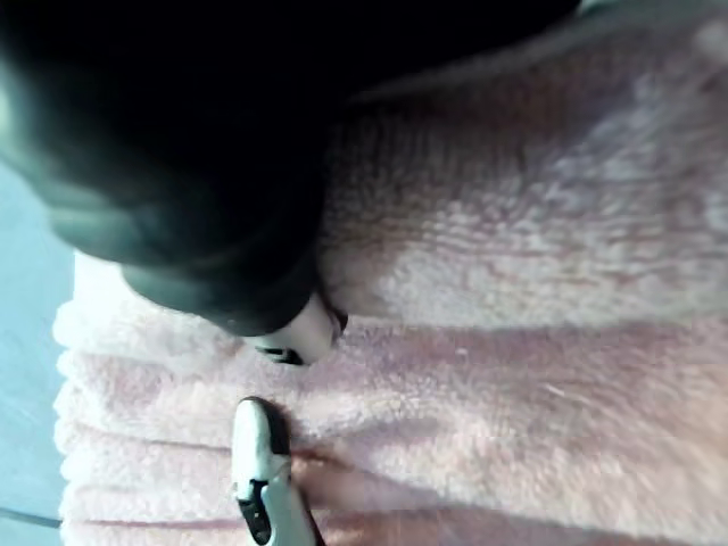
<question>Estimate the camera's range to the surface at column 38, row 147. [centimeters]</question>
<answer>3.8 cm</answer>
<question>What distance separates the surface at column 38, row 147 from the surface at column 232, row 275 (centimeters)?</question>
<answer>3.5 cm</answer>
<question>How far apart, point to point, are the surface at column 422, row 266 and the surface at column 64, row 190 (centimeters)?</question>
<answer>6.9 cm</answer>
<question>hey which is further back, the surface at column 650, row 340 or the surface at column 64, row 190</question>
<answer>the surface at column 650, row 340</answer>
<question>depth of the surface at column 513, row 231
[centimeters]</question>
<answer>8.0 cm</answer>
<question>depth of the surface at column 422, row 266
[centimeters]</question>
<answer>8.6 cm</answer>
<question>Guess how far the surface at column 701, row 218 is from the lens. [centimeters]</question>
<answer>6.7 cm</answer>
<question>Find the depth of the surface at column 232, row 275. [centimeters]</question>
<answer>6.9 cm</answer>
